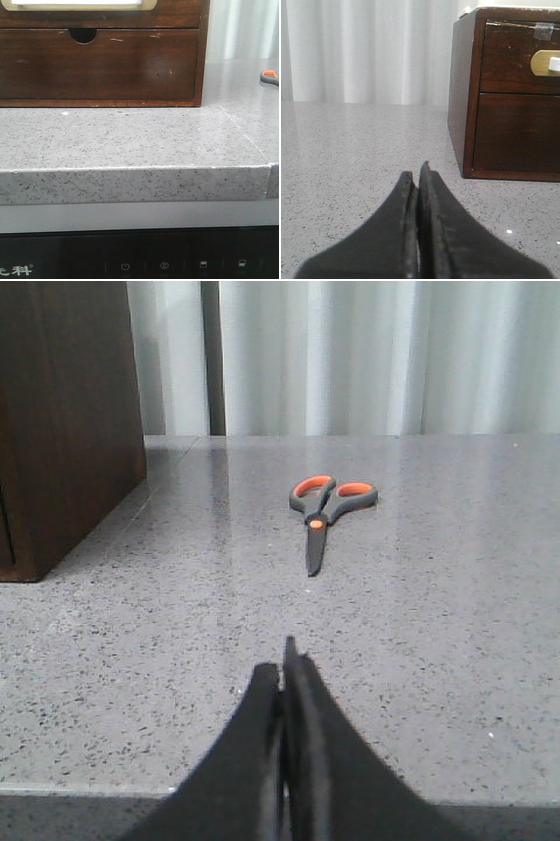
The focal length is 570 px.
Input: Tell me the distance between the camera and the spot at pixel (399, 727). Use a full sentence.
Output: In camera coordinates, the spot at pixel (399, 727) has a depth of 25.2cm.
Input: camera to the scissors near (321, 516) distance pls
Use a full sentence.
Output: Seen from the camera, the scissors near (321, 516) lie at a depth of 47.5cm.
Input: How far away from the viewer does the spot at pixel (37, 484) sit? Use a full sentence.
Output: Seen from the camera, the spot at pixel (37, 484) lies at a depth of 36.9cm.
